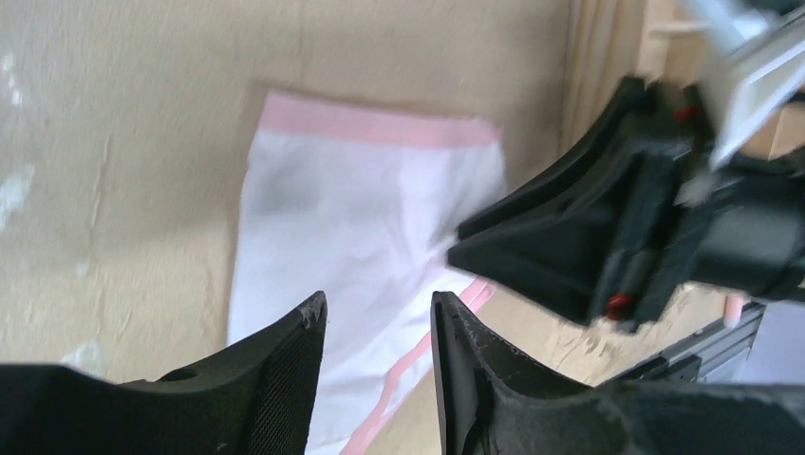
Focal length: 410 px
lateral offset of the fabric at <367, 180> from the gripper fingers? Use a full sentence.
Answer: The sideways correction needed to align the end effector with the fabric at <367, 180> is 0.5 inches to the left.
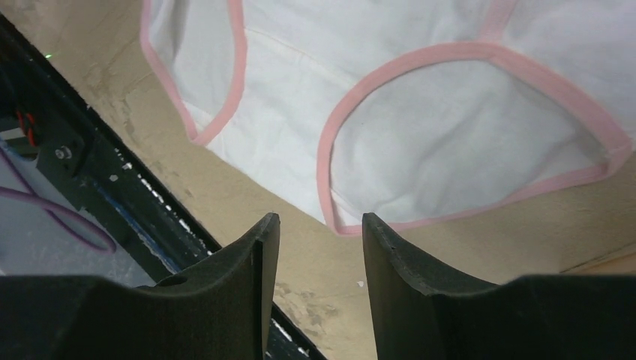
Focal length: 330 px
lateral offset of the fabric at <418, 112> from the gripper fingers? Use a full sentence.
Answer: The sideways correction needed to align the end effector with the fabric at <418, 112> is 2.0 inches to the right.
